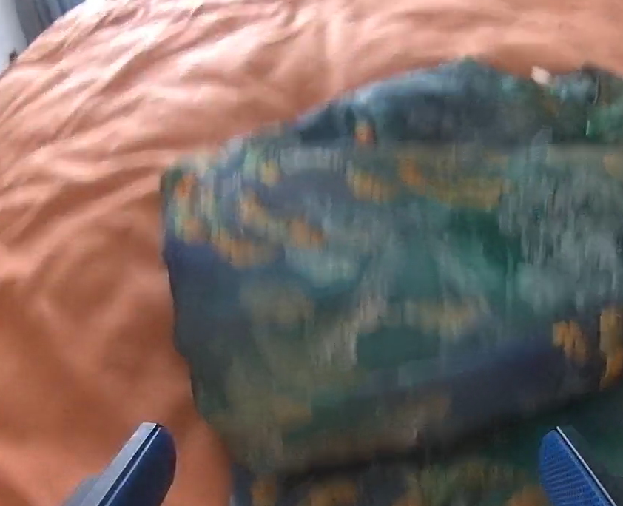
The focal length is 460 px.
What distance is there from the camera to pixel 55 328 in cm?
23.7

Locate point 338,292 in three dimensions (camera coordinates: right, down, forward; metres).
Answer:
(0.011, 0.016, 0.186)

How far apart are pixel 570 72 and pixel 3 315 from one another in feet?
1.795

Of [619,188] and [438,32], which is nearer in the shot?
[619,188]

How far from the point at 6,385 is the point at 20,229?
0.464 feet

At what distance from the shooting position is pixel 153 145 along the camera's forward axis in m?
0.366

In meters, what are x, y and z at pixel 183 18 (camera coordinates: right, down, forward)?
(-0.207, -0.373, 0.634)

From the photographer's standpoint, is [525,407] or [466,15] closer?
[525,407]

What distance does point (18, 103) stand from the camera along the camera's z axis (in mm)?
519

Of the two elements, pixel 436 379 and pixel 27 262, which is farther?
pixel 27 262

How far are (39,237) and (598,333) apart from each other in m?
0.352

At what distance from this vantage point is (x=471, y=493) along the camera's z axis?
0.491 feet

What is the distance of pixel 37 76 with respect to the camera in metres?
0.590

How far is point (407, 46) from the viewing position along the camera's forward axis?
453mm

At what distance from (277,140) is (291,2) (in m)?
0.441

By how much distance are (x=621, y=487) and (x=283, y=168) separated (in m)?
0.221

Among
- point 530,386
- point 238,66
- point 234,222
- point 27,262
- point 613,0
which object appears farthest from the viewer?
point 613,0

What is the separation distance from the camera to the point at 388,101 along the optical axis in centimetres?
31.6

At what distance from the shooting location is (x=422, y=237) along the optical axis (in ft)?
0.678

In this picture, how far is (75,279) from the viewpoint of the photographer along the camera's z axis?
260 mm

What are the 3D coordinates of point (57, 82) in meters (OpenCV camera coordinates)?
(-0.364, -0.249, 0.546)

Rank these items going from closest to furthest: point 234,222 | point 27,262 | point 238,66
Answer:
point 234,222 → point 27,262 → point 238,66

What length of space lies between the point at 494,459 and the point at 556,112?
0.280 meters
